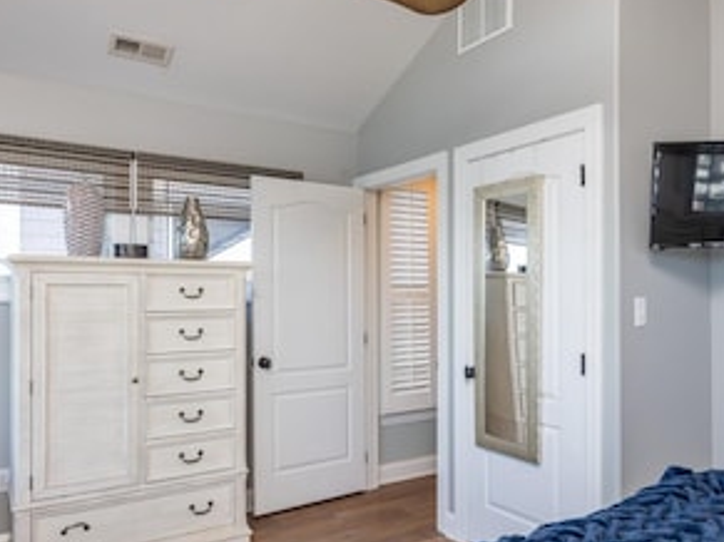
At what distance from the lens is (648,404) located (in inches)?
105

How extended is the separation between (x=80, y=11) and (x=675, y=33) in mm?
2664

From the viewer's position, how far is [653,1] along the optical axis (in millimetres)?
2754

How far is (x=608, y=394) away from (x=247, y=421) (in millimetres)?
2157

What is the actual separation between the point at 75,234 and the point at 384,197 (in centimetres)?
199

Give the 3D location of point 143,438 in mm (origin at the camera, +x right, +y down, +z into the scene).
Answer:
(-999, 778, 3000)

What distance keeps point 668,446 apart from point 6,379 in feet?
10.0

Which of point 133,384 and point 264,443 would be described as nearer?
point 133,384

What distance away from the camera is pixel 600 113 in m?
2.66

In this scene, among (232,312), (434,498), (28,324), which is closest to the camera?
(28,324)

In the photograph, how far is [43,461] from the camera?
9.12ft

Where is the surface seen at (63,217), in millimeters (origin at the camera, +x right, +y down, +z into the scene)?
(-1467, -255, 3291)

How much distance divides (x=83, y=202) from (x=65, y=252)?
12.3 inches

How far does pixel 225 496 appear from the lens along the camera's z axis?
10.5 ft

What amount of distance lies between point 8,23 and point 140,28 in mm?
561

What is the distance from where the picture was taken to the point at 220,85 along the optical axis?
3.71m

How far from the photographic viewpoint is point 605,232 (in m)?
2.65

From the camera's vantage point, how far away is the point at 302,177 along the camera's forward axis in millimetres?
4174

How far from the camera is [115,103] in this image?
3.55m

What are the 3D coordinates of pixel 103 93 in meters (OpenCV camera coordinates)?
(-1.35, -0.92, 3.52)

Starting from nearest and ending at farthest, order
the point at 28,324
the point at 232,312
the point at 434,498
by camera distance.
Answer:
1. the point at 28,324
2. the point at 232,312
3. the point at 434,498

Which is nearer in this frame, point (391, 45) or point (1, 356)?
point (1, 356)

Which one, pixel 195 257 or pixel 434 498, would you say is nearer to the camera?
pixel 195 257
